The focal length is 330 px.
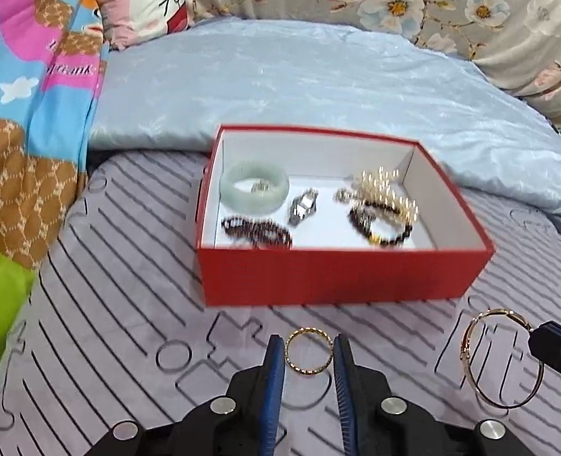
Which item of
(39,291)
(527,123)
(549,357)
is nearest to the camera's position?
(549,357)

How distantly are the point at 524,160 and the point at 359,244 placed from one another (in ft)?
1.452

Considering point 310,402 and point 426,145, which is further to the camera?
point 426,145

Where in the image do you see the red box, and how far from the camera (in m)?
(345, 270), 0.220 m

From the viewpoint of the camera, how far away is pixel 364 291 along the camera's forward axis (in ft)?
0.788

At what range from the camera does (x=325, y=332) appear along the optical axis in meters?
0.232

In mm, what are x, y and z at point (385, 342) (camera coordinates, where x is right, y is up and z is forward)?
(80, -87, 229)

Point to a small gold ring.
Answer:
[306, 350]

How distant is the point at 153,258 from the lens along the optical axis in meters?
0.268

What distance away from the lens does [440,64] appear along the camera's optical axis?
2.797 ft

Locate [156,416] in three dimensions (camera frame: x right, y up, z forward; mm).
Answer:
(-83, -118, 173)

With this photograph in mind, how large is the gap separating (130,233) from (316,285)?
0.598ft

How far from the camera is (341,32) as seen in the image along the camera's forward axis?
35.68 inches

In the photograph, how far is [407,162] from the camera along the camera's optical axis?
0.371 meters

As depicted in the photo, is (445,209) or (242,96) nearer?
(445,209)

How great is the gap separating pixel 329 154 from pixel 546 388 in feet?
1.104

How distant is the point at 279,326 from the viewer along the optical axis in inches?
9.19

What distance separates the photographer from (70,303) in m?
0.222

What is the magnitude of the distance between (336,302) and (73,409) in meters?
0.215
